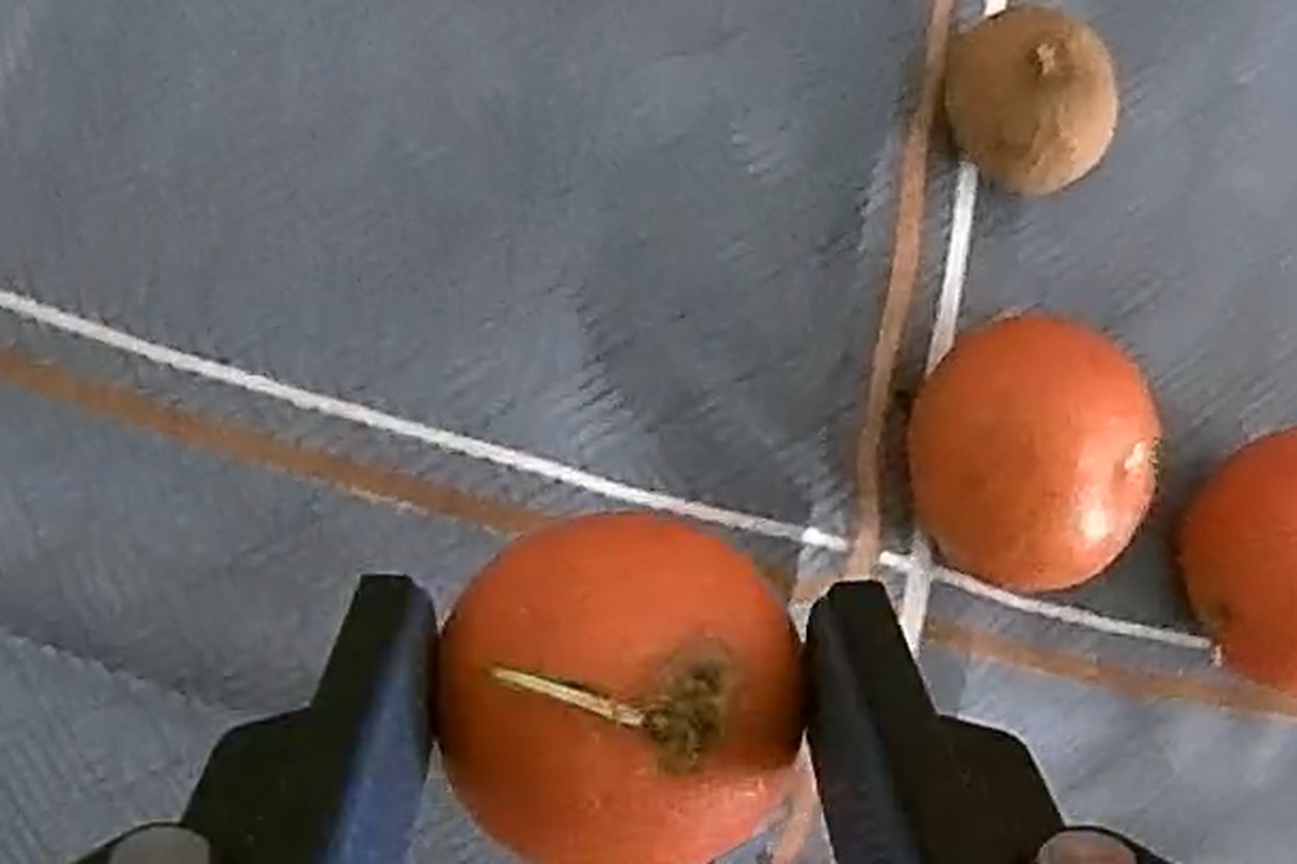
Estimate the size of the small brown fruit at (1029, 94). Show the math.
Real size ≈ 2.7 cm
Opposite edges: (1029, 5), (1029, 193)
Apparent size = 193 - 5 = 188 px
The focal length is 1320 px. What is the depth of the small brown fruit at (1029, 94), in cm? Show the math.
Depth = focal length * real size / apparent size = 1320 * 2.7 / 188 = 19.0 cm
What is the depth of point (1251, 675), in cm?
16.8
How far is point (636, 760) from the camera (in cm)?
10.4
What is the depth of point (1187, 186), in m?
0.198
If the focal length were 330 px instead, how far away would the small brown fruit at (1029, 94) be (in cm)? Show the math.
Depth = focal length * real size / apparent size = 330 * 2.7 / 188 = 4.7 cm
